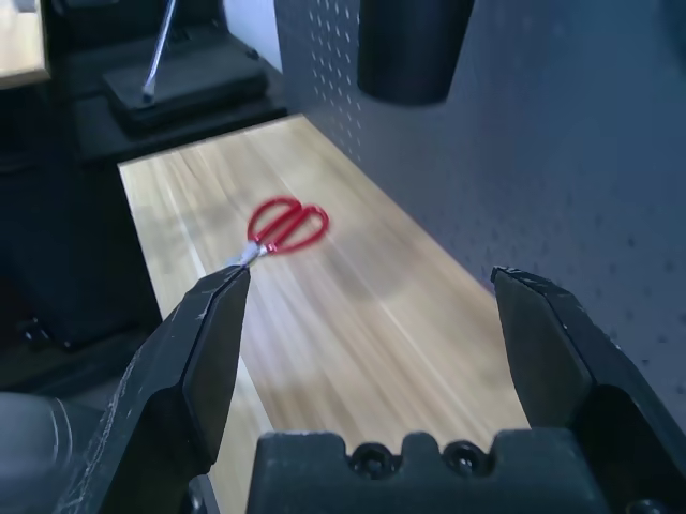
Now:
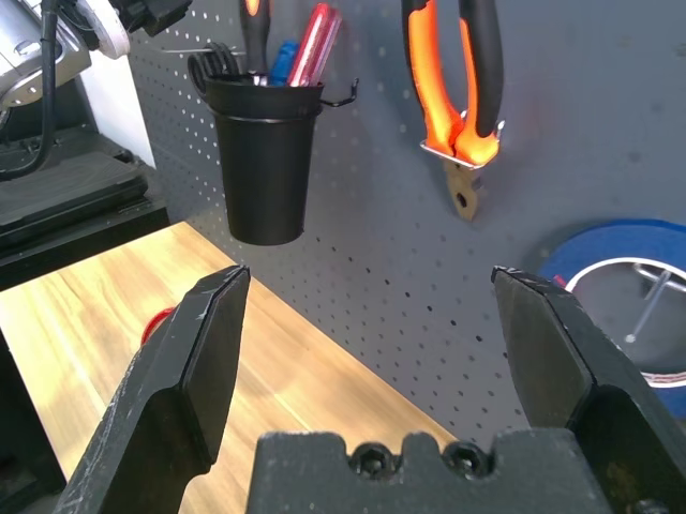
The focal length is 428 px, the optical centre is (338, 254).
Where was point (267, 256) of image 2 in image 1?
[389, 152]
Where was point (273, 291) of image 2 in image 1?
[389, 195]
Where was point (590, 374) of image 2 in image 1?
on the gripper
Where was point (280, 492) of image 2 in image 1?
on the gripper
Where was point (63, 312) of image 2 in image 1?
[180, 188]
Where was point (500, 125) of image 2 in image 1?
out of view
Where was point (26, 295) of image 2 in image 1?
[150, 168]
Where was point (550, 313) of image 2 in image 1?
on the gripper
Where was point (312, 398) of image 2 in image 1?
[420, 311]
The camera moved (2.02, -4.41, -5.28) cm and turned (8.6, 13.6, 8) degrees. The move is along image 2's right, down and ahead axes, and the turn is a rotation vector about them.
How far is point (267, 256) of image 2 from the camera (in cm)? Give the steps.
Match in image 1: (389, 152)
Lens distortion: small
With the camera's turn undone = (389, 152) rotated by (-8.6, -13.6, -8) degrees = (277, 219)
Disparity in y = 219 − 256 = -37 px
Pixels from centre = 219 − 254 = -35 px
Depth = (focal length × move down − pixels from centre × move ahead) ÷ disparity = (428 × (-4.41) − (-35) × (-5.28)) ÷ (-37) = (-1887.48 − 184.8) ÷ (-37) = -2072.28 ÷ (-37) = 56.0 cm
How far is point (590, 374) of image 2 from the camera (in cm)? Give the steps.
Match in image 1: it moves with the camera, so can't triangulate
Depth ≈ 7.8 cm
